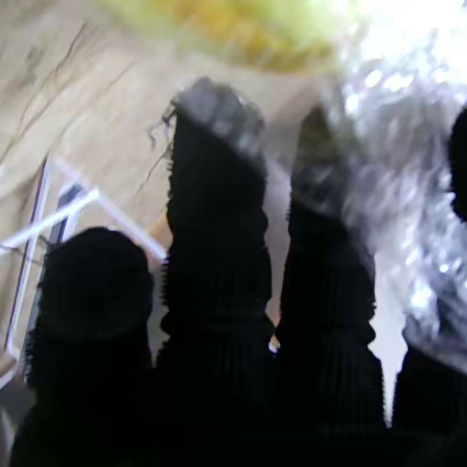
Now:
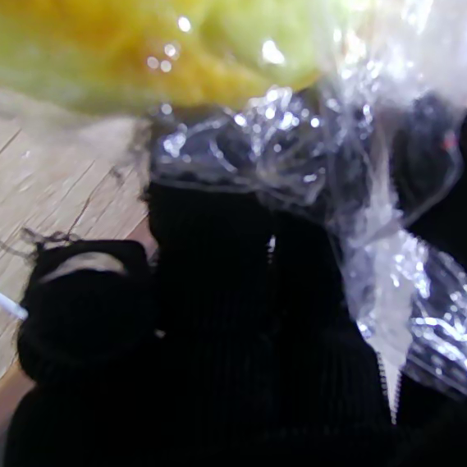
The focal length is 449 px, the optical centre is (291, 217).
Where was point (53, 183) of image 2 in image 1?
[147, 120]
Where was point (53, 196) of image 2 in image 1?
[145, 132]
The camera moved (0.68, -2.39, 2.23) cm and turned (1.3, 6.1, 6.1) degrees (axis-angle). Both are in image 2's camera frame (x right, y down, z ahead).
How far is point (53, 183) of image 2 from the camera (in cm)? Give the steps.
Same point in image 1: (147, 120)
Lens distortion: small
Corrected for the turn = (147, 120) rotated by (-1.3, -6.1, -6.1) degrees = (84, 146)
Disparity in y = 146 − 183 = -37 px
Pixels from centre = 146 − 217 = -71 px
Depth = (focal length × move down − pixels from centre × move ahead) / disparity = (449 × (-2.39) − (-71) × 2.23) / (-37) = (-1073.11 − (-158.33)) / (-37) = -914.78 / (-37) = 24.7 cm
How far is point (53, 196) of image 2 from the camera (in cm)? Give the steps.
Same point in image 1: (145, 132)
Lens distortion: small
Corrected for the turn = (145, 132) rotated by (-1.3, -6.1, -6.1) degrees = (83, 158)
Disparity in y = 158 − 196 = -38 px
Pixels from centre = 158 − 217 = -59 px
Depth = (focal length × move down − pixels from centre × move ahead) / disparity = (449 × (-2.39) − (-59) × 2.23) / (-38) = (-1073.11 − (-131.57)) / (-38) = -941.54 / (-38) = 24.8 cm
